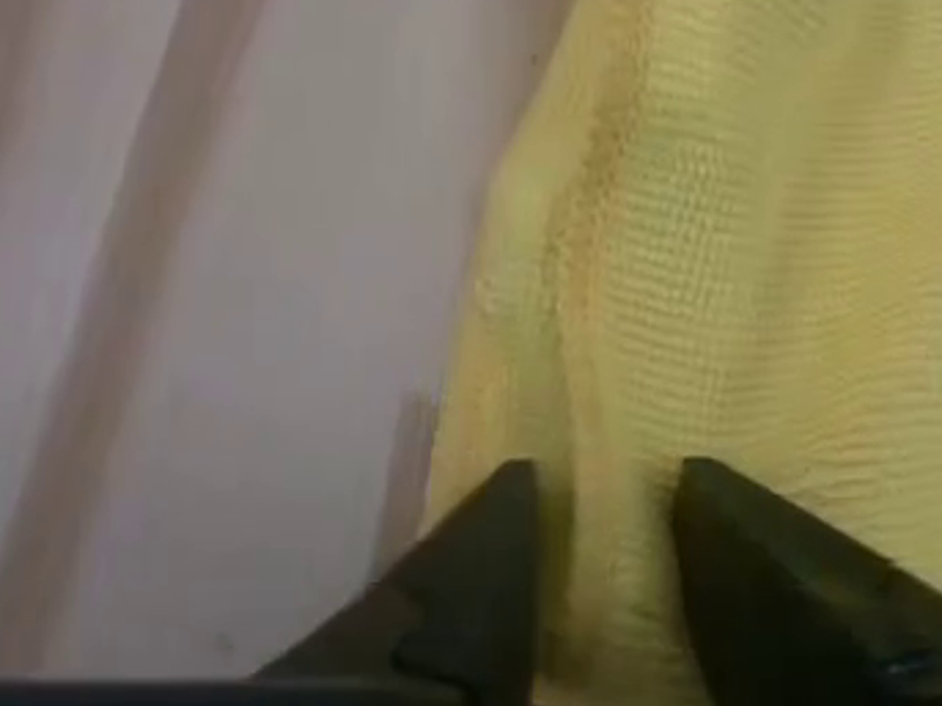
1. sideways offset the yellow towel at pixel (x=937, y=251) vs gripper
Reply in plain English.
4.7 centimetres to the right or so.
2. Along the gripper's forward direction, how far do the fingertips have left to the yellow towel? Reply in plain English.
The yellow towel is 2.1 centimetres ahead.
